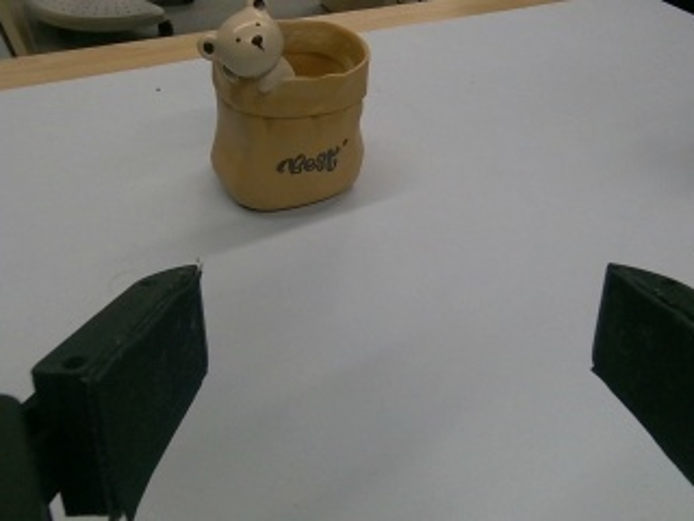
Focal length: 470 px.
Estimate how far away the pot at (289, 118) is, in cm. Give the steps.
Real span ≈ 7.1 cm
Edges: (217, 105), (363, 105)
Span in the image = 363 − 217 = 146 px
Distance = focal length × real span / span in the image = 470 × 7.1 / 146 = 22.9 cm
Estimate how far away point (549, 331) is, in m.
0.224
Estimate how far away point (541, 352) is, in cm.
21.5
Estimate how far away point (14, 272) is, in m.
0.221
